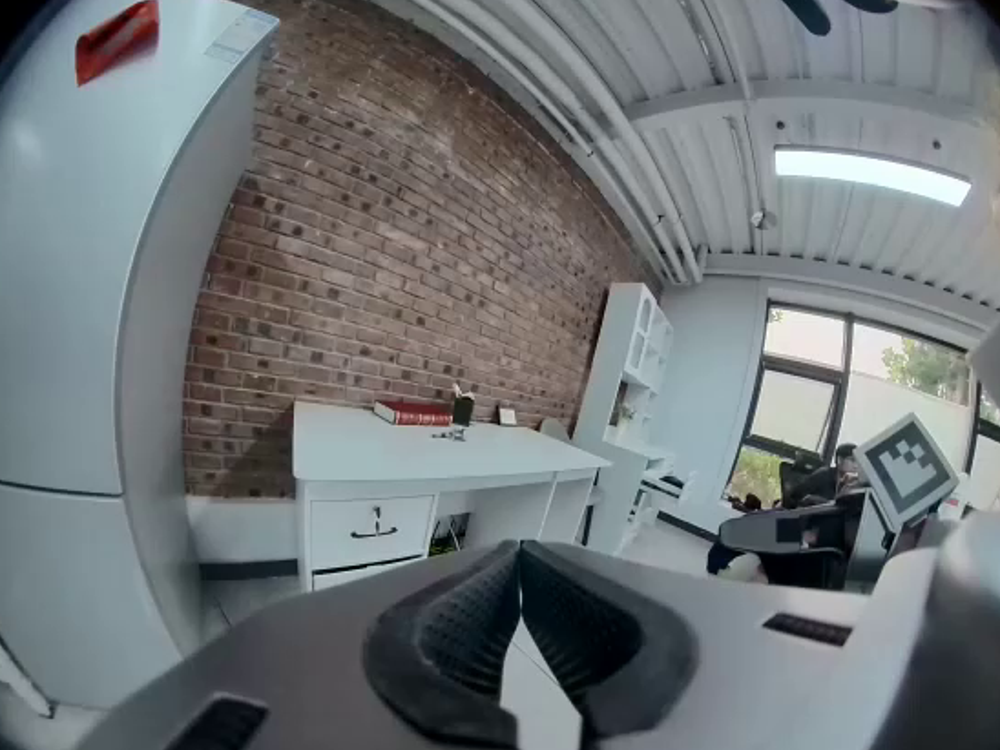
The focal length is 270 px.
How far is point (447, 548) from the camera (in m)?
1.328
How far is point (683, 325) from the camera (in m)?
2.549
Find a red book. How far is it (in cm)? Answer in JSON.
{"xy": [400, 413], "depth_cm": 91.2}
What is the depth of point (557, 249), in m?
1.504
